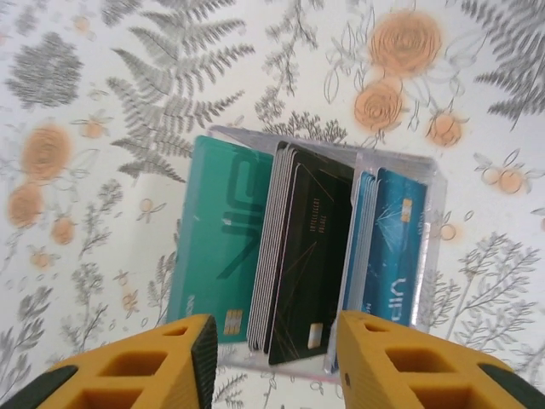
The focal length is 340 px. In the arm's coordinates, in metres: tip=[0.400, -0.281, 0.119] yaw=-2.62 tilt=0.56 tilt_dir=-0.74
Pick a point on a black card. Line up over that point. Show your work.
Black card: pixel (311, 263)
Going straight down, the gripper lands at: (298, 296)
Error right in the picture ≈ 0.005 m
Error up in the picture ≈ 0.013 m
Picture right, in the arm's axes = (cos(yaw), sin(yaw)) = (cos(-2.62), sin(-2.62)) = (-0.867, -0.498)
Picture up, in the arm's axes = (-sin(yaw), cos(yaw)) = (0.498, -0.867)
Move = error right · picture right + error up · picture up = 0.005 · (-0.867, -0.498) + 0.013 · (0.498, -0.867) = (0.002, -0.014) m
New position = tip + move = (0.400, -0.281) + (0.002, -0.014) = (0.402, -0.295) m
Distance to move = √(0.002² + (-0.014)²) = 0.014 m
Lined up to begin with (within 0.02 m)? 0.014 < 0.02, so yes
